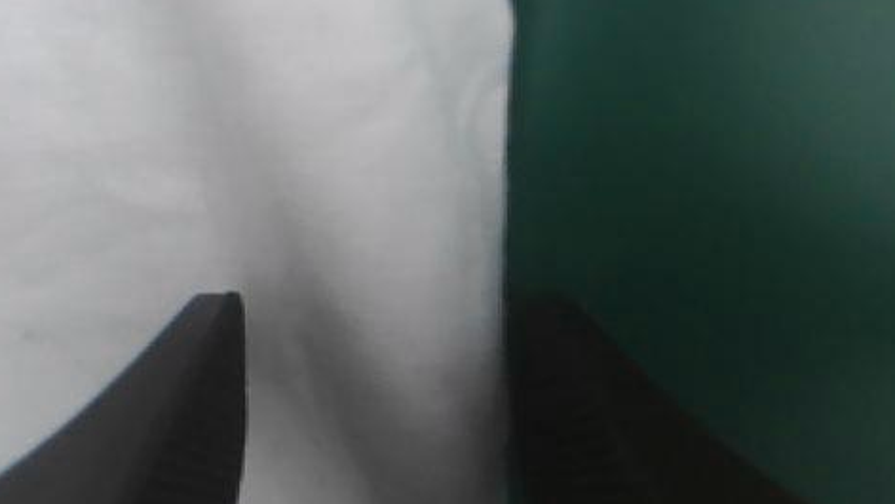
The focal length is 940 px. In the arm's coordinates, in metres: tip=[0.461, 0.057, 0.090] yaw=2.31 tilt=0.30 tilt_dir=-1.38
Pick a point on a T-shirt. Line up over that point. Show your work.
T-shirt: pixel (149, 48)
Going straight down, the gripper lands at: (382, 364)
Gap right in the picture ~ -0.035 m
Gap up in the picture ~ 0.039 m
Picture right, in the arm's axes = (cos(yaw), sin(yaw)) = (cos(2.31), sin(2.31)) = (-0.674, 0.739)
Picture up, in the arm's axes = (-sin(yaw), cos(yaw)) = (-0.739, -0.674)
Move = gap right * picture right + gap up * picture up = -0.035 * (-0.674, 0.739) + 0.039 * (-0.739, -0.674) = (-0.005, -0.052) m
New position = tip + move = (0.461, 0.057) + (-0.005, -0.052) = (0.456, 0.005) m
Length of the move = sqrt((-0.005)**2 + (-0.052)**2) = 0.052 m
Lined up before moving (within 0.02 m)? 0.052 >= 0.02, so no
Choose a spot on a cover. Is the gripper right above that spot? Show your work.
Cover: pixel (318, 86)
Going straight down, the gripper lands at: (382, 364)
Gap right in the picture ~ -0.009 m
Gap up in the picture ~ 0.036 m
Picture right, in the arm's axes = (cos(yaw), sin(yaw)) = (cos(2.31), sin(2.31)) = (-0.674, 0.739)
Picture up, in the arm's axes = (-sin(yaw), cos(yaw)) = (-0.739, -0.674)
Move = gap right * picture right + gap up * picture up = -0.009 * (-0.674, 0.739) + 0.036 * (-0.739, -0.674) = (-0.021, -0.031) m
New position = tip + move = (0.461, 0.057) + (-0.021, -0.031) = (0.440, 0.026) m
Length of the move = sqrt((-0.021)**2 + (-0.031)**2) = 0.037 m
Lined up (within 0.02 m)? 0.037 >= 0.02, so no
